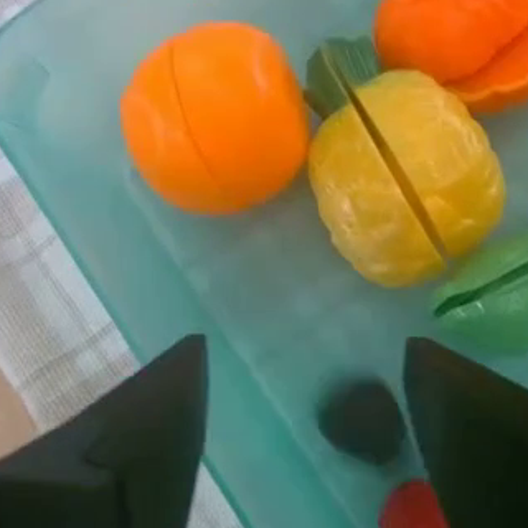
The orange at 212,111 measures 49 millimetres across.
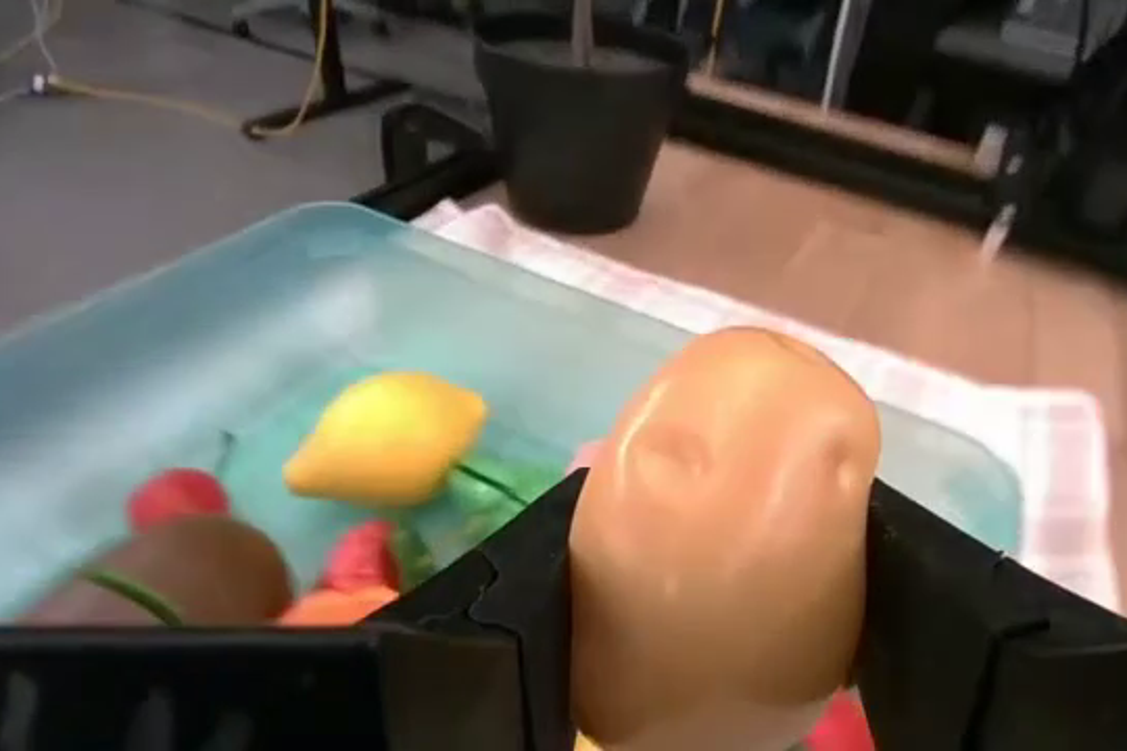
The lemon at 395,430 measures 42 millimetres across.
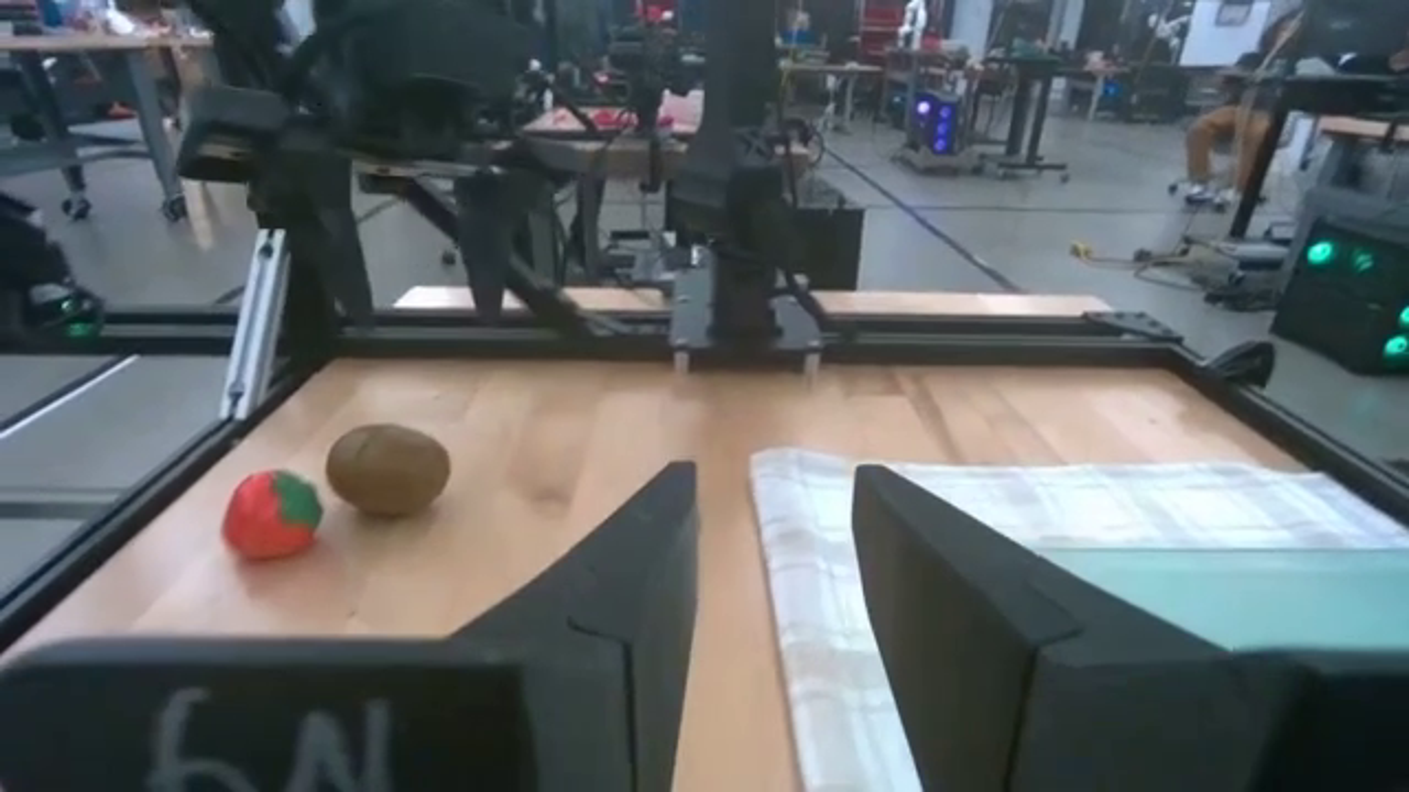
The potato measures 63 millimetres across.
